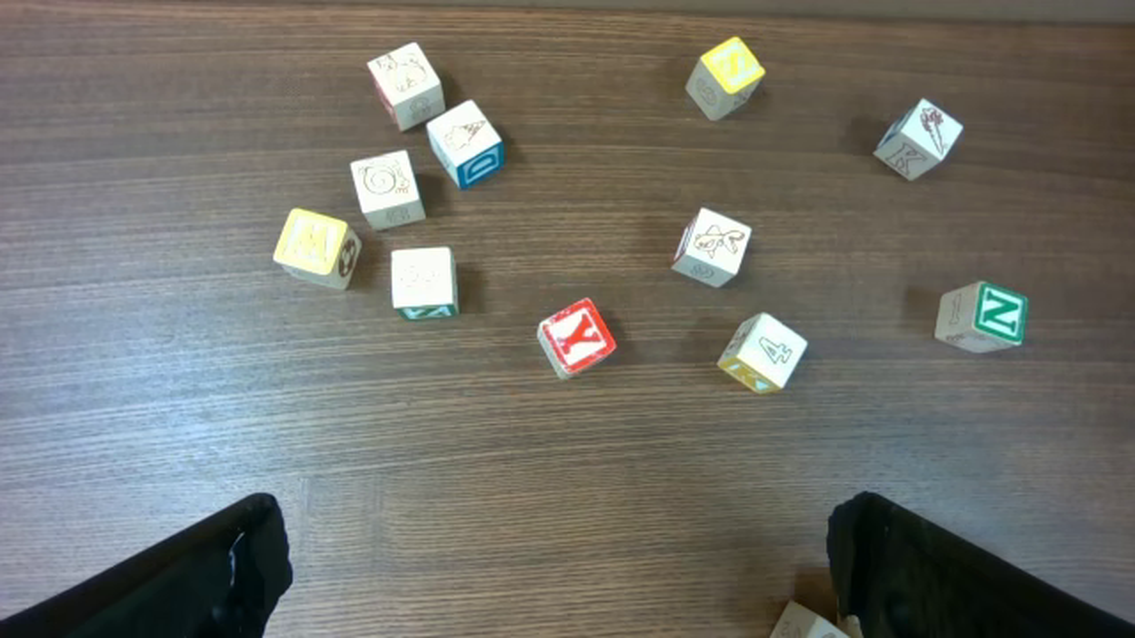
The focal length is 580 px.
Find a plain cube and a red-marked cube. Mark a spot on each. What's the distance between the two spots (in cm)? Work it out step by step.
Plain cube: at (408, 82), depth ≈ 31.4 cm
Red-marked cube: at (573, 334), depth ≈ 29.1 cm
Difference in the image plane ≈ 16.4 cm
Depth difference = 31.4 - 29.1 = 2.3 cm
Straight-line distance = √(difference in the image plane² + depth difference²) = √(16.4² + 2.3²) = 16.6 cm
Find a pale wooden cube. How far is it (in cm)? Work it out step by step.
Pixel: (919, 139)
Opposite edges: (895, 124), (944, 159)
Size in pixels = √((944 - 895)² + (159 - 124)²) = 60 px
Actual size ≈ 3.5 cm
Distance = focal length × actual size / size in pixels = 580 × 3.5 / 60 = 33.8 cm
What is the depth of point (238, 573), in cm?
8.2
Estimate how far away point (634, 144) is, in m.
0.353
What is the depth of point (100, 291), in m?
0.304
